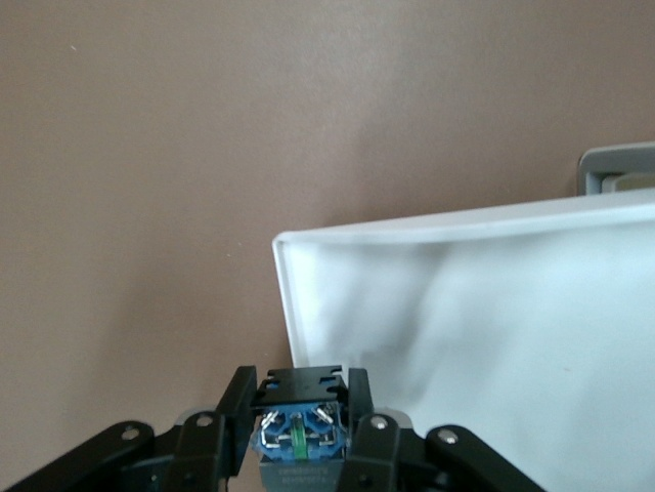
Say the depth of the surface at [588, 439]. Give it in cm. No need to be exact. 22 cm
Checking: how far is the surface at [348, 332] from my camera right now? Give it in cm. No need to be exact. 24 cm
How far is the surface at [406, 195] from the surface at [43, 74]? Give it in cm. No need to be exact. 26 cm
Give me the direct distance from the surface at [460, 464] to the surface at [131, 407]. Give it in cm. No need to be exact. 30 cm
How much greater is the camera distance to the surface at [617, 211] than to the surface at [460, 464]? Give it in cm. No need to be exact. 7 cm
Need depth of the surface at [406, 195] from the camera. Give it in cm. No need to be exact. 26 cm
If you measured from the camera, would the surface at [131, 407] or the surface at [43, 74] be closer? The surface at [43, 74]
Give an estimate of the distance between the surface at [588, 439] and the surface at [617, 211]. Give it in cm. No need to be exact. 14 cm
